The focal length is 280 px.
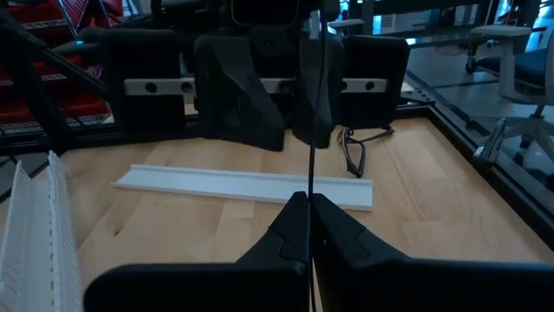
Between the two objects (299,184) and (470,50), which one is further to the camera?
(470,50)

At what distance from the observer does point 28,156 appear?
0.584 metres

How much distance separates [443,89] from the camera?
2.572 m

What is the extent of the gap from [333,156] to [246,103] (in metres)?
0.326

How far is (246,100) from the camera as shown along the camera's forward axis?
0.143 meters

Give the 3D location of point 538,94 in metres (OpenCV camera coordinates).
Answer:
(1.267, -0.311, 1.355)

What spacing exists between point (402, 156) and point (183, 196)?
33.6cm

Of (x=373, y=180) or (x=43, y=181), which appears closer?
(x=373, y=180)

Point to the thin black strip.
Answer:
[309,187]

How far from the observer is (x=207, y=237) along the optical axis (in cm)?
34.0

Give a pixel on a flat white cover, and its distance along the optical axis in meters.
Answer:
(242,184), 0.414 meters

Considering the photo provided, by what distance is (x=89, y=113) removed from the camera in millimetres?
2031

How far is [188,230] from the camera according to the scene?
0.354m

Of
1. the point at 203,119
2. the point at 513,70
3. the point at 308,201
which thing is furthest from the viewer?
the point at 513,70

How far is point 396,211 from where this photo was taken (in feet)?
1.110

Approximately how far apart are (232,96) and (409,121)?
448 mm

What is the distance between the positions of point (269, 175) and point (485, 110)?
7.910 feet

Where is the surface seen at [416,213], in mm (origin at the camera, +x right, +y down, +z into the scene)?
(163, 66, 332)

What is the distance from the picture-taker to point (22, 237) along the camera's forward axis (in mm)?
334
